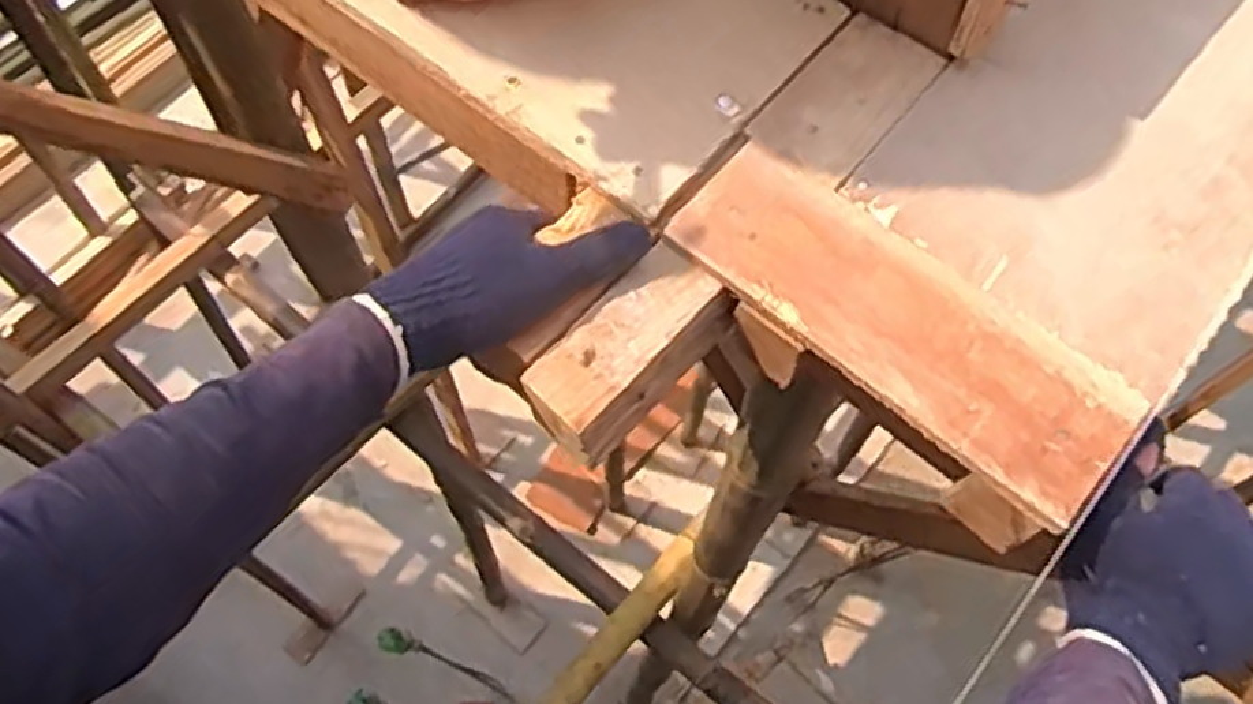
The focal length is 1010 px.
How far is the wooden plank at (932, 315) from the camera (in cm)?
54.5
